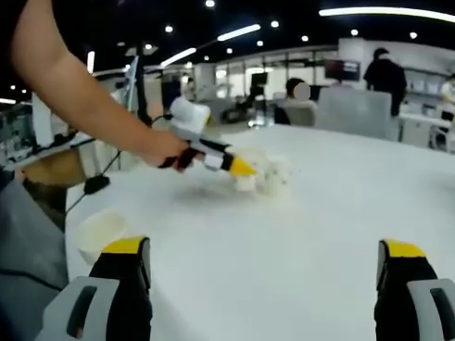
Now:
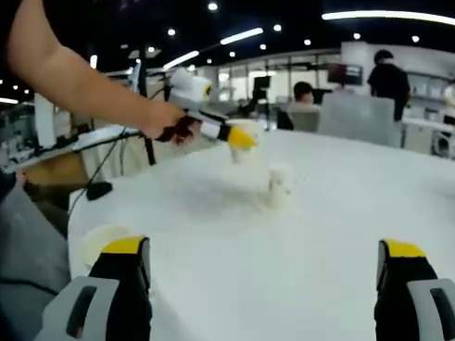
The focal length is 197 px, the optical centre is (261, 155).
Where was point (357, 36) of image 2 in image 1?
[354, 32]
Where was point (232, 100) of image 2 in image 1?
[229, 97]
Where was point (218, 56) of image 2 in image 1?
[215, 52]
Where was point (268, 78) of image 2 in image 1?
[265, 74]
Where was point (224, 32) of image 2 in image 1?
[222, 29]
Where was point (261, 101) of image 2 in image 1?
[259, 97]
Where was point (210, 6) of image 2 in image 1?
[208, 3]
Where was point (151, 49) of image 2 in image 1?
[148, 46]
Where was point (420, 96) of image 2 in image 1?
[417, 92]
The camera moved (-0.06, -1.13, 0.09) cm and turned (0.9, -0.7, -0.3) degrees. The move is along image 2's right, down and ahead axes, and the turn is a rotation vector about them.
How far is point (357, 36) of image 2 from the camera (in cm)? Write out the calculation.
Match in image 1: (354, 32)
Lens distortion: too large to triangulate
Depth by eye ~ 370.0 cm
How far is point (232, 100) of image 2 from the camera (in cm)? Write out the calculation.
Match in image 1: (229, 97)
Lens distortion: small
Without the rotation = (229, 97) rotated by (-0.9, 0.7, 0.3) degrees = (232, 100)
Parallax in x = 232 - 232 = 0 px, too small to triangulate
Depth by eye ~ 568.9 cm
